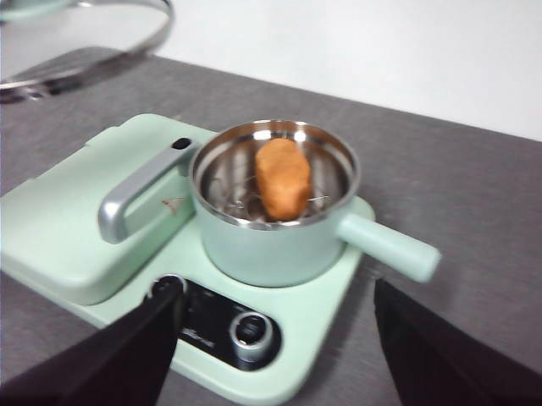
The z-distance from the camera to the potato at (284, 178) is 35 cm.
The z-distance from the camera to the steamer at (271, 233) is 30 cm.
The z-distance from the camera to the spot at (223, 346) is 31 cm.
The z-distance from the camera to the spot at (412, 172) is 57 cm.
The z-distance from the camera to the spot at (145, 98) is 74 cm.
The z-distance from the camera to the spot at (207, 66) is 85 cm.
